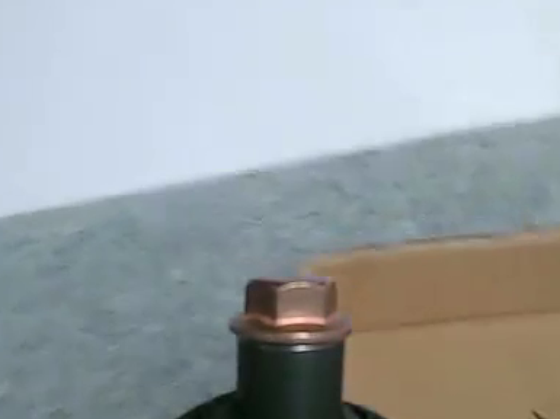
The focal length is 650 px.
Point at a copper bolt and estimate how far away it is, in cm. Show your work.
Location: (287, 310)
Edge pixels: (290, 278), (290, 342)
Size in the image = 342 - 278 = 64 px
Physical size ≈ 1.0 cm
Distance = focal length * physical size / size in the image = 650 * 1.0 / 64 = 10.2 cm
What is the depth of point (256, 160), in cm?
41.1
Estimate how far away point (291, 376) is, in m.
0.103
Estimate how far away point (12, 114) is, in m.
0.374
